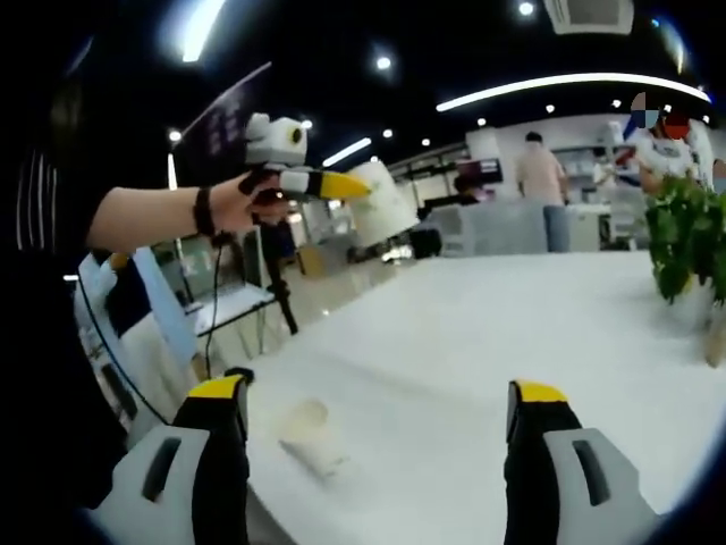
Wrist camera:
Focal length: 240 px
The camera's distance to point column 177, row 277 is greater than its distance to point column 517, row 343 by 3.84 meters.
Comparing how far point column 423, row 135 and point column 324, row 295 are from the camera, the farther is point column 423, row 135.
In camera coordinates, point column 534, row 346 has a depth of 0.38 meters.
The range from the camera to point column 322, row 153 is 4.61 meters.
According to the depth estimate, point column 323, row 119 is 3.38 meters from the camera.
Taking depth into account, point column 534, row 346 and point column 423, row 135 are 5.44 meters apart.
